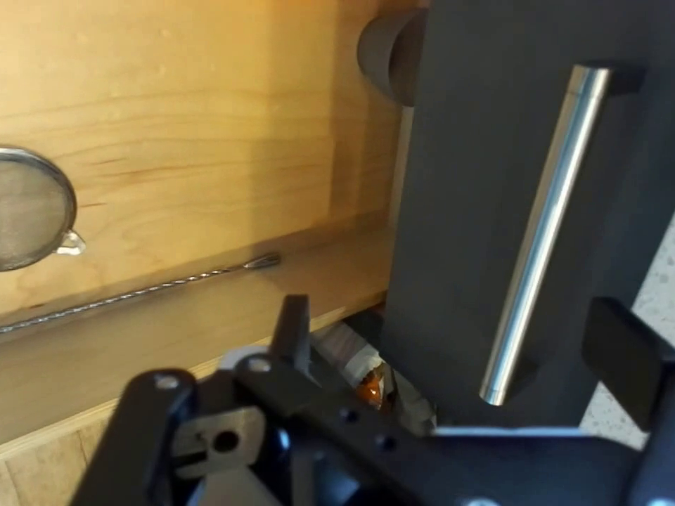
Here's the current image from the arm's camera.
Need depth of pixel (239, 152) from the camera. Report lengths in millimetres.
~380 millimetres
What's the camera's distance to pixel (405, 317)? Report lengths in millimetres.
~367 millimetres
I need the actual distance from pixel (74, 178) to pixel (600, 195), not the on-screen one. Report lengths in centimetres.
~29.1 centimetres
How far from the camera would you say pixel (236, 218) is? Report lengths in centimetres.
~40.4 centimetres
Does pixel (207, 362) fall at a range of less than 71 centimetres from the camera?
yes
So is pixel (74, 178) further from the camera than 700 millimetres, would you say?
no
